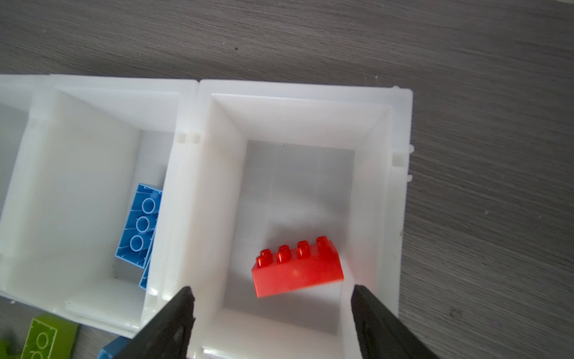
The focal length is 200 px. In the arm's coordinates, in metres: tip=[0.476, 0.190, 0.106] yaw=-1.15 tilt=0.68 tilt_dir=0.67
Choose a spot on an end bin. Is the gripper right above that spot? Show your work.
End bin: at (294, 89)
Going straight down, the gripper lands at: (286, 271)
Error right in the image ≈ 0.013 m
Error up in the image ≈ 0.099 m
Image right, in the arm's axes = (cos(yaw), sin(yaw)) = (cos(-1.15), sin(-1.15)) = (0.408, -0.913)
Image up, in the arm's axes = (-sin(yaw), cos(yaw)) = (0.913, 0.408)
Move = error right * image right + error up * image up = 0.013 * (0.408, -0.913) + 0.099 * (0.913, 0.408) = (0.096, 0.029) m
Target = tip + move = (0.476, 0.190) + (0.096, 0.029) = (0.572, 0.219) m
Distance to move = sqrt(0.096^2 + 0.029^2) = 0.100 m
Lined up (within 0.02 m)? 0.100 >= 0.02, so no
